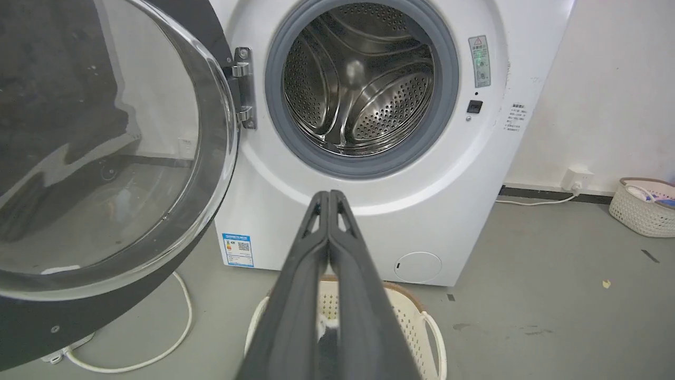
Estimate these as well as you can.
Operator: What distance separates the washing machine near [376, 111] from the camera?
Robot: 0.761 m
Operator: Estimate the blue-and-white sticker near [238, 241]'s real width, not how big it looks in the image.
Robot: 0.068 m
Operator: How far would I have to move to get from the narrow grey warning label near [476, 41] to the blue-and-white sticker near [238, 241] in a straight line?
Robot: 0.623 m
